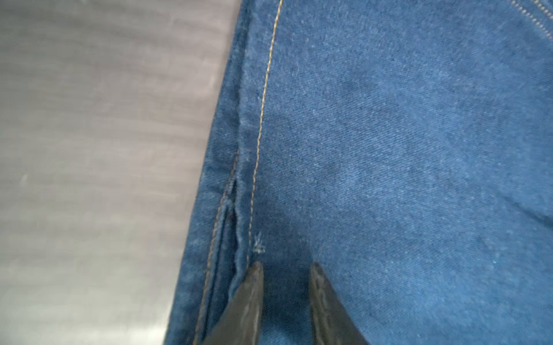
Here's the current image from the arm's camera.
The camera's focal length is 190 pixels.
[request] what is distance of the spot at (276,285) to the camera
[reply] 98 millimeters.
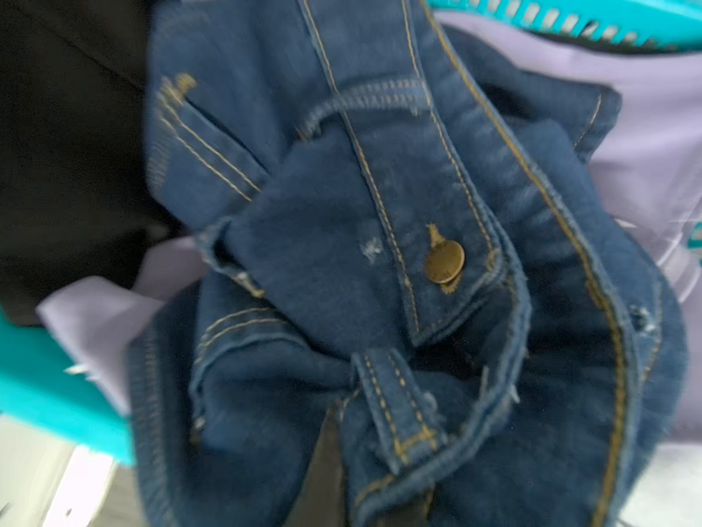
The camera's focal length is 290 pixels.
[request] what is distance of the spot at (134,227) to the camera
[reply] 153 millimeters.
